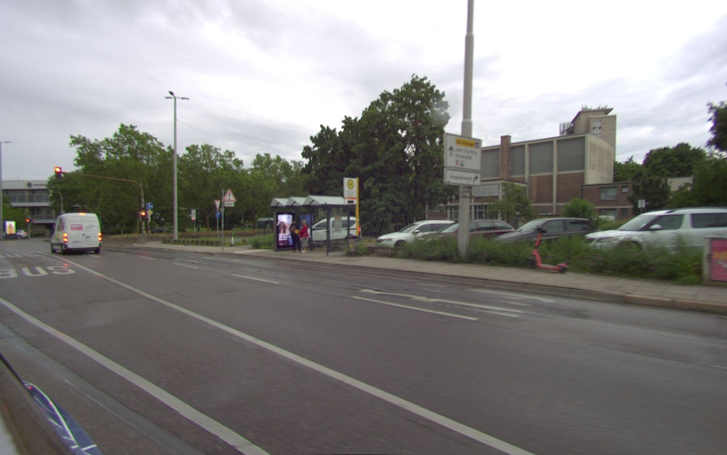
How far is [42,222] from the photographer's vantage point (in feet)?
261

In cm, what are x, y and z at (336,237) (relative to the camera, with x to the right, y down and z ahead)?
(-129, 68, 2318)

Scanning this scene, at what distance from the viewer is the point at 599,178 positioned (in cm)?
6935

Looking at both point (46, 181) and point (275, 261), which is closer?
point (275, 261)

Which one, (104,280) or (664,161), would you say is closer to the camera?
(104,280)

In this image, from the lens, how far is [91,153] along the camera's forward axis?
1973 inches

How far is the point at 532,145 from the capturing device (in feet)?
231

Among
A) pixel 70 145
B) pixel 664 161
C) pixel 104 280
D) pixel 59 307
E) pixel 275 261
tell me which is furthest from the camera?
pixel 664 161

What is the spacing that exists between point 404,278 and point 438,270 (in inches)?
44.5

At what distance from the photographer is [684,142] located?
6854 centimetres

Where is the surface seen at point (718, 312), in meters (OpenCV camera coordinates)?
(6.18, 1.44, 6.49)

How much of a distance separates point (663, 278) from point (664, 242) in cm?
239

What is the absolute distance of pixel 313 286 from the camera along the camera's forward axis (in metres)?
10.4

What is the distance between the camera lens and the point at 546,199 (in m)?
68.9

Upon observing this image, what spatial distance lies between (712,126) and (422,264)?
18704mm

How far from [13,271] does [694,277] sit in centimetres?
2284

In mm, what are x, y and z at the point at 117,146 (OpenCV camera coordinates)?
(-32789, -10529, 51555)

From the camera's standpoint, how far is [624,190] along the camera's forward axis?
56.4 meters

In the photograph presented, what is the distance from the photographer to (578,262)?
10646mm

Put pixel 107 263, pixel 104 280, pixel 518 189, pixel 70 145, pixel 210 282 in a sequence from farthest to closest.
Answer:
pixel 70 145 → pixel 518 189 → pixel 107 263 → pixel 104 280 → pixel 210 282

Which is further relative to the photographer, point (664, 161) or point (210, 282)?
point (664, 161)

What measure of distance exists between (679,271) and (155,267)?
710 inches

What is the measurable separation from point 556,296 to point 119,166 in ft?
176
